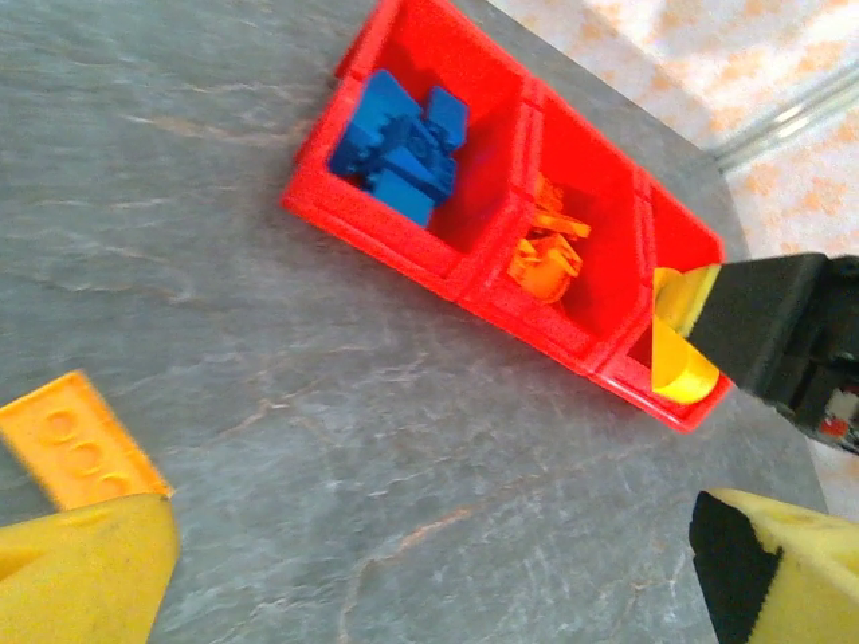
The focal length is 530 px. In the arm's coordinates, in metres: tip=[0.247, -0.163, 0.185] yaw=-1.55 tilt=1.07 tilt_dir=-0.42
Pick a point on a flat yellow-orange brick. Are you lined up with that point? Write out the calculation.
Flat yellow-orange brick: pixel (81, 444)
Spot straight below the gripper: (180, 556)
Gap right in the picture ≈ -0.047 m
Gap up in the picture ≈ 0.039 m
Picture right, in the arm's axes = (cos(yaw), sin(yaw)) = (cos(-1.55), sin(-1.55)) = (0.021, -1.000)
Picture up, in the arm's axes = (-sin(yaw), cos(yaw)) = (1.000, 0.021)
Move = gap right × picture right + gap up × picture up = -0.047 × (0.021, -1.000) + 0.039 × (1.000, 0.021) = (0.038, 0.048) m
Goal = tip + move = (0.247, -0.163) + (0.038, 0.048) = (0.285, -0.115) m
Distance to move = √(0.038² + 0.048²) = 0.061 m
Lined up (within 0.02 m)? 0.061 ≥ 0.02, so no
